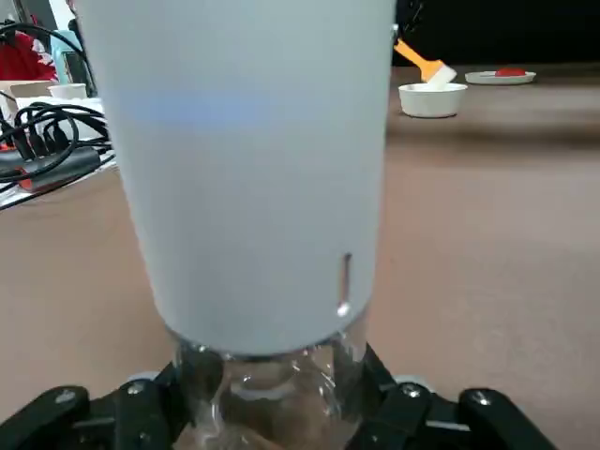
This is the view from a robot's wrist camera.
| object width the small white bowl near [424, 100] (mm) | 50 |
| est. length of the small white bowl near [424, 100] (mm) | 100 |
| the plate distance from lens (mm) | 1037 |
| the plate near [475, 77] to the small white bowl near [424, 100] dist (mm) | 548 |
